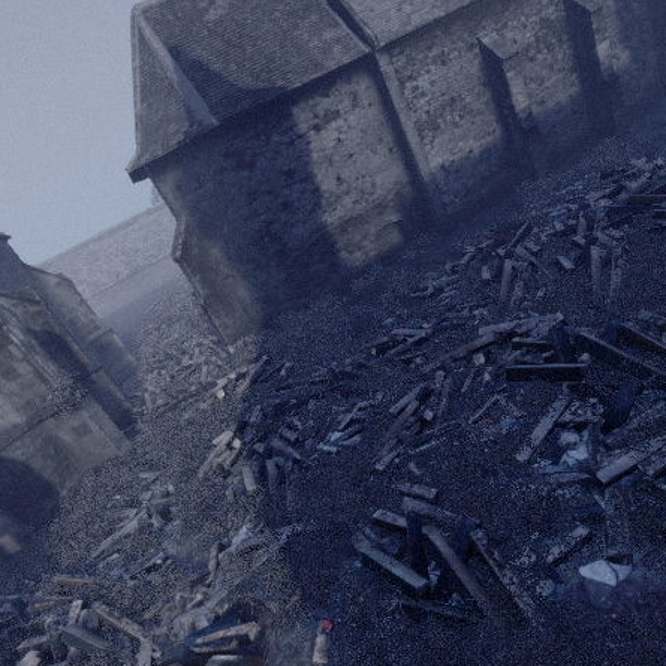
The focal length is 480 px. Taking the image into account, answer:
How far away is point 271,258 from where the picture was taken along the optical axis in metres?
18.4

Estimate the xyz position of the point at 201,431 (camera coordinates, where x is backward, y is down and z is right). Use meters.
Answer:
(-12.80, 2.66, -3.46)

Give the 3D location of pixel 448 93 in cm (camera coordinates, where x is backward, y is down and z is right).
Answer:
(-1848, -886, 437)

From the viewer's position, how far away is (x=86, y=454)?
45.0 ft

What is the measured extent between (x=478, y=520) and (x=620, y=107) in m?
20.7

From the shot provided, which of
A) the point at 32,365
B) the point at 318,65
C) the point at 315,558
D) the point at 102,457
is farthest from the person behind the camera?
the point at 318,65

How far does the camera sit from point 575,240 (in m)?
11.2

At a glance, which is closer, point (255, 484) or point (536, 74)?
point (255, 484)

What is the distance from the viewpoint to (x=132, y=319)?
4627 centimetres

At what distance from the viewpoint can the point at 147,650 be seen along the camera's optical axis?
665 centimetres

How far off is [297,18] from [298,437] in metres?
15.6

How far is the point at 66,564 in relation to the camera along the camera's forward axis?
1007 centimetres

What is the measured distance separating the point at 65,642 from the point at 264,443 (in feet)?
15.3

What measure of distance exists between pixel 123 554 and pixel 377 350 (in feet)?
22.4

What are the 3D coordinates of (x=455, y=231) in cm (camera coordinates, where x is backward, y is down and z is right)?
(-1950, -405, 502)

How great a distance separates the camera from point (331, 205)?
18410mm

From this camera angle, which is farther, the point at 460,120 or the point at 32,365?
the point at 460,120

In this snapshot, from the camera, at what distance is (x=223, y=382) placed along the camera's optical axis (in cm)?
1423

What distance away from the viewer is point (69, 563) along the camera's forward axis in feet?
32.9

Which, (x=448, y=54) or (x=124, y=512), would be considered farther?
(x=448, y=54)

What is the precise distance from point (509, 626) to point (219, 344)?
17.5 m

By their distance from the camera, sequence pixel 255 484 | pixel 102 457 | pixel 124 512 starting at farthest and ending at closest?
pixel 102 457
pixel 124 512
pixel 255 484

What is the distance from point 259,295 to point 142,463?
27.4ft
